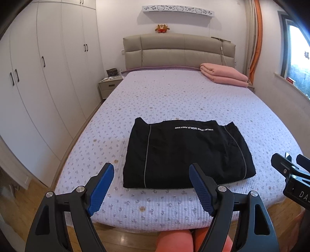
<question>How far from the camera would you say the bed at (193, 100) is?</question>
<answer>36.2 inches</answer>
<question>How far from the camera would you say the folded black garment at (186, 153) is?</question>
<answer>18.1 inches</answer>
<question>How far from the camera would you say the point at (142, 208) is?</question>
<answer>13.7 inches</answer>
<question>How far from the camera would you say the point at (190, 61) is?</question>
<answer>67.4 inches</answer>
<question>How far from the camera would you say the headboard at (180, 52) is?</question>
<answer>64.9 inches</answer>
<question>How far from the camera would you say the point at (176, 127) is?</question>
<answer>21.7 inches</answer>
